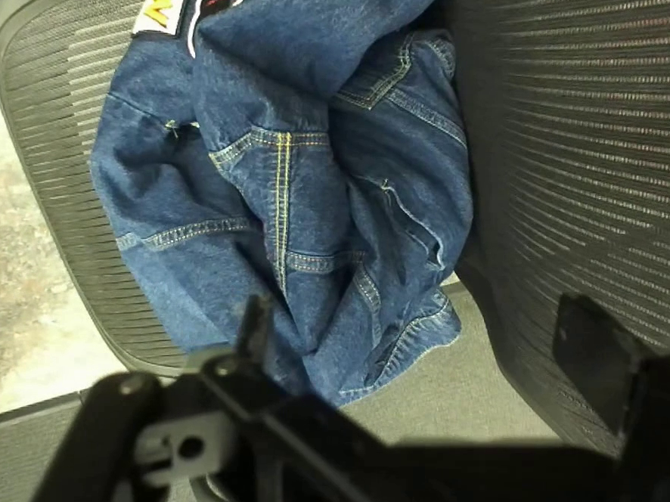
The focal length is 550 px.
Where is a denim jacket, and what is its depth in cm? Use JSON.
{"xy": [274, 190], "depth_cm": 42.4}
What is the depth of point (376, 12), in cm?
40.7
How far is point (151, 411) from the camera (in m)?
0.105
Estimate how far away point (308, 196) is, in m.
0.426
